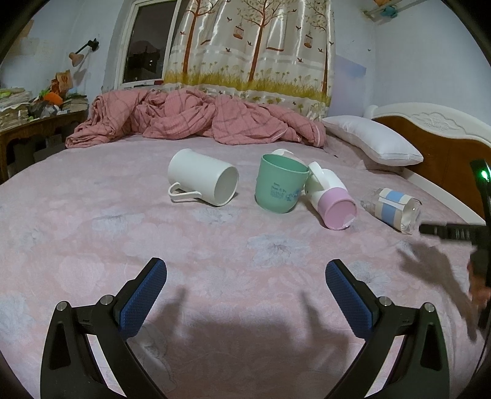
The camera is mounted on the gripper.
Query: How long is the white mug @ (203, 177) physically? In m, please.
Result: Looks like 0.128m.
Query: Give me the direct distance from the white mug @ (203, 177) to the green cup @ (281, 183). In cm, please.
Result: Around 12.3cm.
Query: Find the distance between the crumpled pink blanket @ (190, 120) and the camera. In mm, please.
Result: About 837mm.
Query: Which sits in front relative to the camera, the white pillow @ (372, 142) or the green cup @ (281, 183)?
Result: It looks like the green cup is nearer.
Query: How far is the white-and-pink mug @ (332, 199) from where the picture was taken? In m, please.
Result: Around 0.268m.
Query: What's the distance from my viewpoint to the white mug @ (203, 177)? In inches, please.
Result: It's roughly 11.3in from the lens.
